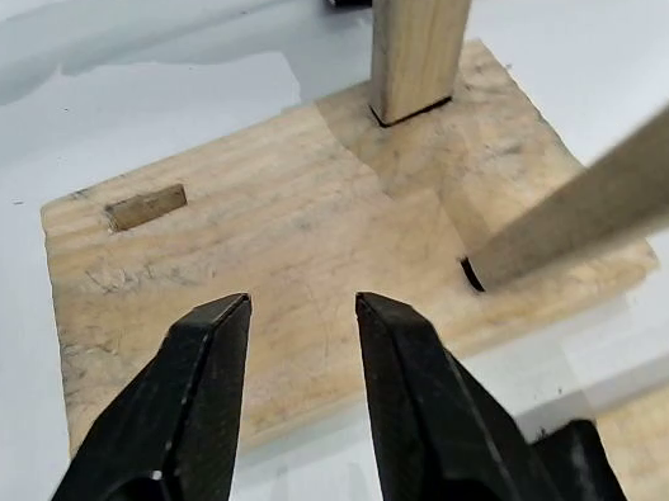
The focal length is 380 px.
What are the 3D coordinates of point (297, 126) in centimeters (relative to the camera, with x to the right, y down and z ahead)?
(-2.1, -6.8, 21.8)

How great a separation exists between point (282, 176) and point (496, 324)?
125mm

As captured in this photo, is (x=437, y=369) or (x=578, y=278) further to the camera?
(x=578, y=278)

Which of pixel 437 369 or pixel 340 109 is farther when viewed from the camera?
pixel 340 109

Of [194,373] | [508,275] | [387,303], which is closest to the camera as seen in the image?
[194,373]

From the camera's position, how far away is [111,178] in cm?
22.0

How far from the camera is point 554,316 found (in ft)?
0.56

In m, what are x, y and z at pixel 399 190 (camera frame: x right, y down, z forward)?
(0.031, -0.029, 0.194)

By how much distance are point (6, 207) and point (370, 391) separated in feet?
0.82

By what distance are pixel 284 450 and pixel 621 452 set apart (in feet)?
0.40

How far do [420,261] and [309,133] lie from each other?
0.10m

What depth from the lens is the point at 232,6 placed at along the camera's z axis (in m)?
0.28

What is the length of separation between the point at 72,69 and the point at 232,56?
0.380 ft

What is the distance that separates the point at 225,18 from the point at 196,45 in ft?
0.09

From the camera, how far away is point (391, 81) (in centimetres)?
18.5

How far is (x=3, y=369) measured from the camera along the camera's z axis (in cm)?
17.5

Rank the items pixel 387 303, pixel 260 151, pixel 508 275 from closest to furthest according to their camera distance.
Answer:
pixel 387 303 → pixel 508 275 → pixel 260 151

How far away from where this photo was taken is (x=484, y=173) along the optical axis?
18.8 cm

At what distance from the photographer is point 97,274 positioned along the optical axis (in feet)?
0.58

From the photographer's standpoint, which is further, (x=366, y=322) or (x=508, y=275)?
(x=508, y=275)

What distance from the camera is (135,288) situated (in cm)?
17.3

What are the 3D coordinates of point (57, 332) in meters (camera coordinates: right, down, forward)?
(-0.126, 0.038, 0.166)

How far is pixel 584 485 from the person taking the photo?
0.13 metres
